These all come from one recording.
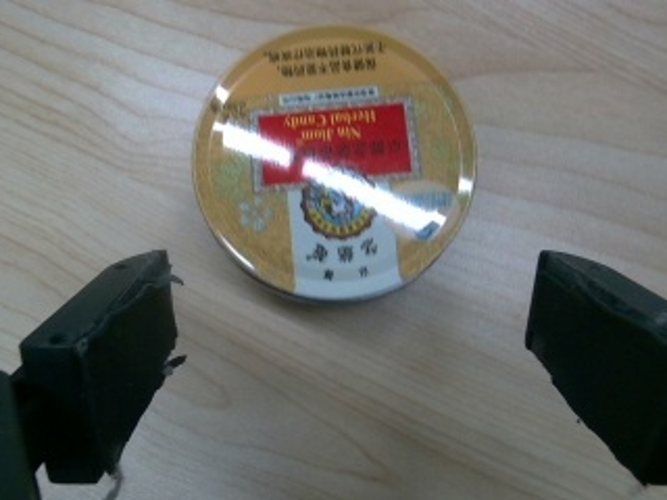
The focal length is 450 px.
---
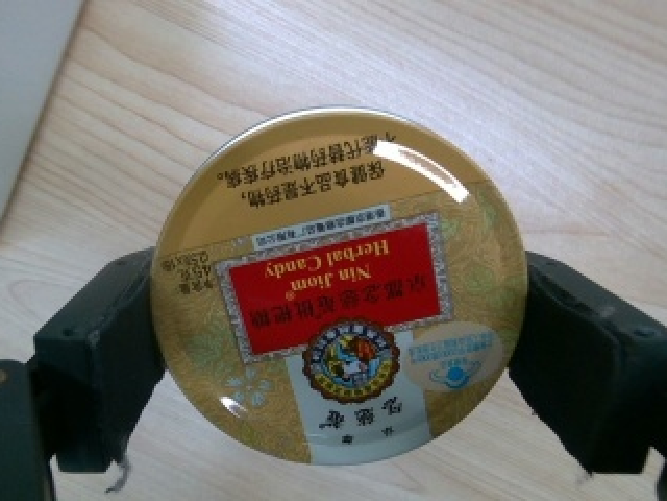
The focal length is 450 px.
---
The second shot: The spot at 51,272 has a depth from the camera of 7.2 inches.
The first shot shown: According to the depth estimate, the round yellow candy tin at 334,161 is 4.4 inches from the camera.
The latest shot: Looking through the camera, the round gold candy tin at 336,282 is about 3.0 inches away.
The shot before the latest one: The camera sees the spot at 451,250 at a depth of 5.1 inches.
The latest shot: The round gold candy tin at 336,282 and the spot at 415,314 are 0.6 inches apart.
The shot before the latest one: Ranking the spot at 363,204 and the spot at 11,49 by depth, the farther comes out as the spot at 11,49.
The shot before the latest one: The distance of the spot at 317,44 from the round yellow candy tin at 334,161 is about 1.3 inches.
